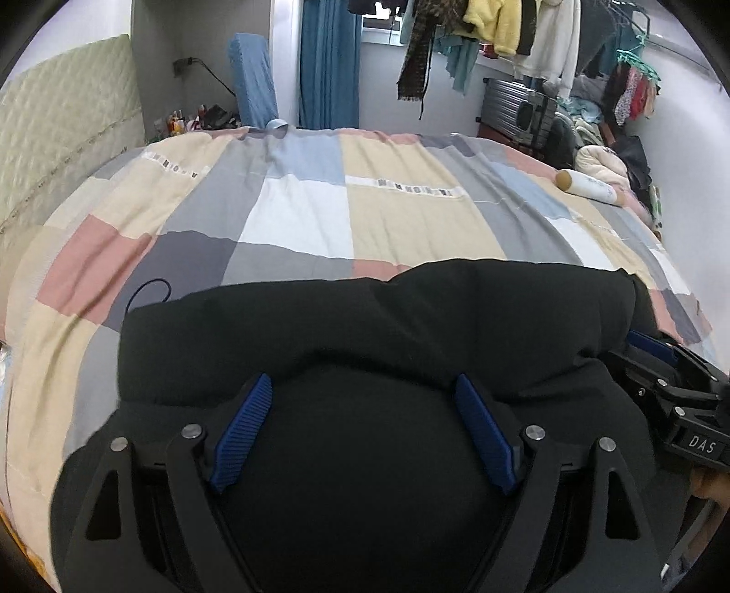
What is the distance between the camera and the patchwork bedspread at column 297, row 214?
A: 16.2 in B: 31.2 in C: 8.4 in
-> A
What is the distance between the camera and the black garment at column 374, row 319?
A: 4.5 in B: 8.9 in
-> A
What is the distance between the camera and pixel column 468, row 247?
A: 15.6 in B: 4.3 in C: 8.2 in
-> A
What is the distance between the camera and pixel column 496, row 233?
A: 16.6 in B: 25.1 in C: 38.1 in D: 57.7 in
-> A
What is the distance between the camera and the bed at column 319, row 214?
A: 1.9 in B: 8.0 in C: 16.4 in D: 3.9 in
-> C
